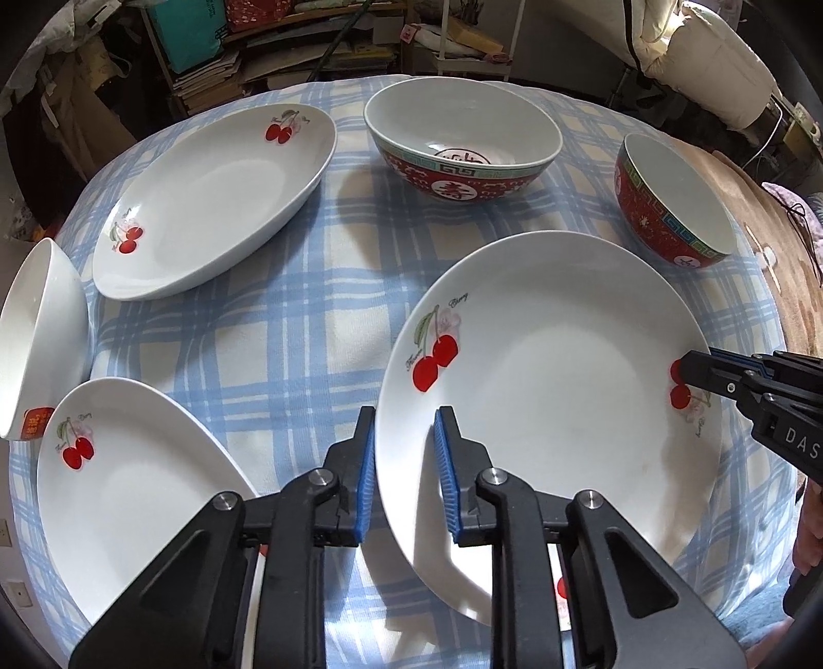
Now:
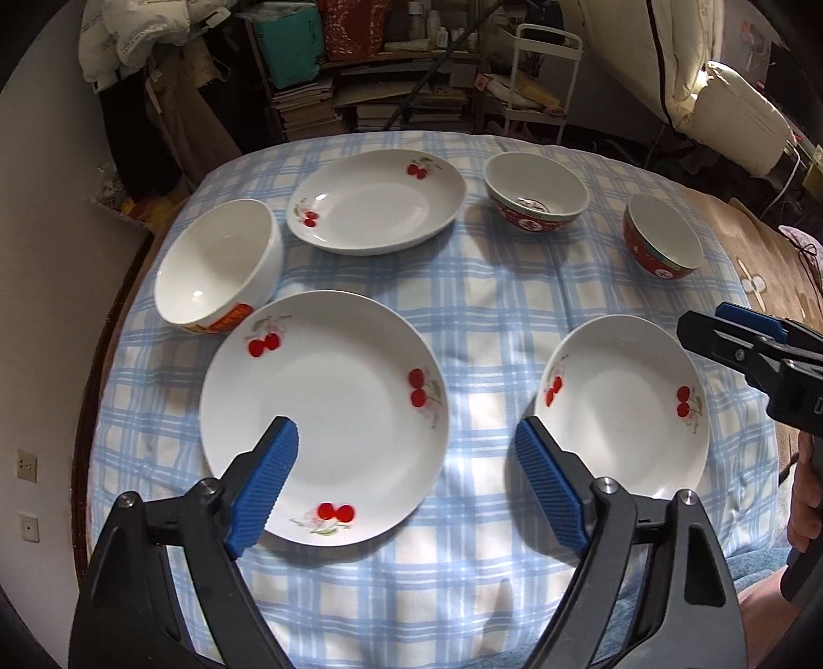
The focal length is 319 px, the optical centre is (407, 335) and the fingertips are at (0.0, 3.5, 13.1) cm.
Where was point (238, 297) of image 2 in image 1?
[20, 402]
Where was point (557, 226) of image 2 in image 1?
[508, 187]
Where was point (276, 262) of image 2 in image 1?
[68, 329]
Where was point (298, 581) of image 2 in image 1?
out of view
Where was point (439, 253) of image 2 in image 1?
[284, 269]
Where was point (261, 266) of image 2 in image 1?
[30, 353]
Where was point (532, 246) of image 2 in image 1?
[463, 227]
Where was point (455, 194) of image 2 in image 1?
[317, 155]
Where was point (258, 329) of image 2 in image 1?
[65, 434]
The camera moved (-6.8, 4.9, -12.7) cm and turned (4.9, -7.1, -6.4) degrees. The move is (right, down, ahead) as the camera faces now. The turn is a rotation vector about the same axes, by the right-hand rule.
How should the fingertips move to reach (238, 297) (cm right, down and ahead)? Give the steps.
In image 1: (20, 402)
Lens distortion: too large to triangulate
Depth ~ 21.1 cm
Right of the camera ~ -12.5 cm
Down from the camera ~ -2.8 cm
From the fingertips = (right, down, depth) - fingertips = (-12.5, -2.8, 21.1) - (0.0, 3.5, 13.1) = (-12.5, -6.3, 8.0) cm
Would closing now pinch that exact spot? no
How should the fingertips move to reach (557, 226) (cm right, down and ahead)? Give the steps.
In image 1: (508, 187)
Lens distortion: too large to triangulate
Depth ~ 27.0 cm
Right of the camera ~ 14.6 cm
Down from the camera ~ -10.5 cm
From the fingertips = (right, down, depth) - fingertips = (14.6, -10.5, 27.0) - (0.0, 3.5, 13.1) = (14.6, -14.0, 13.9) cm
Would closing now pinch that exact spot? no
